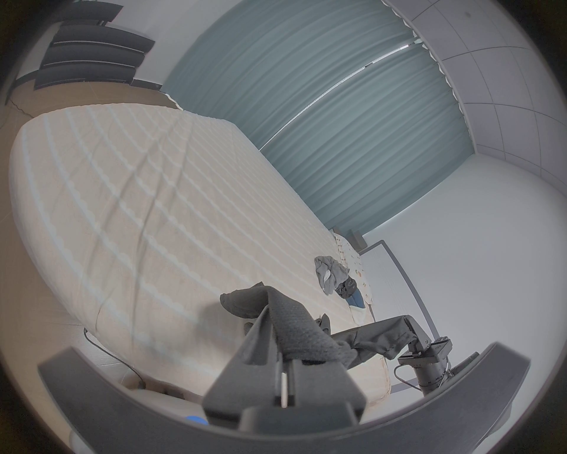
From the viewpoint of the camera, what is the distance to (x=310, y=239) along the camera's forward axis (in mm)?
976

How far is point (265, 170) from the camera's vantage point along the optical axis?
1.078 m

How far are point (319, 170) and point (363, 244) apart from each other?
1.060m

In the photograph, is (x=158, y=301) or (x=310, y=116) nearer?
(x=158, y=301)

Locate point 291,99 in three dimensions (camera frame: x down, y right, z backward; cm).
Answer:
(-128.4, 8.9, -126.4)

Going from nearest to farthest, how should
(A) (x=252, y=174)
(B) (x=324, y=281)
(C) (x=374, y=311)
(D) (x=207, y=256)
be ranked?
(D) (x=207, y=256) < (B) (x=324, y=281) < (A) (x=252, y=174) < (C) (x=374, y=311)

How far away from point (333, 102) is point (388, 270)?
1772 mm

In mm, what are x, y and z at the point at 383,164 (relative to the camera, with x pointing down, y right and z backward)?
(-707, 1156, -1477)

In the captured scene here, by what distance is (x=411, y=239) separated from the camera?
1348 millimetres

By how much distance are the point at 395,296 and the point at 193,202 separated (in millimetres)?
1566

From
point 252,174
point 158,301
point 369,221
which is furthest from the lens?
point 369,221

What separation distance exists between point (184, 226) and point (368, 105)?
1.886 metres

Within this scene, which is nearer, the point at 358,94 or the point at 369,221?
the point at 358,94

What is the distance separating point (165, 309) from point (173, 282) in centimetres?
5.3

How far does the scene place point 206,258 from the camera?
327mm

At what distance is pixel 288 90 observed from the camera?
1.219 meters

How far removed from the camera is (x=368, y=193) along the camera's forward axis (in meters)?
1.679

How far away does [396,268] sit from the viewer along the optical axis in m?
1.253

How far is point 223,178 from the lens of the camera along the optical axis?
0.563 metres

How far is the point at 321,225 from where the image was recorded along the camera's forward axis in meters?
1.478

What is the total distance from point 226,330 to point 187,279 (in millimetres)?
128

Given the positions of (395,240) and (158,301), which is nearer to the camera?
(158,301)

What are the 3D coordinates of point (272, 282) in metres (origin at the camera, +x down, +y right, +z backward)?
(0.173, -0.032, -0.460)
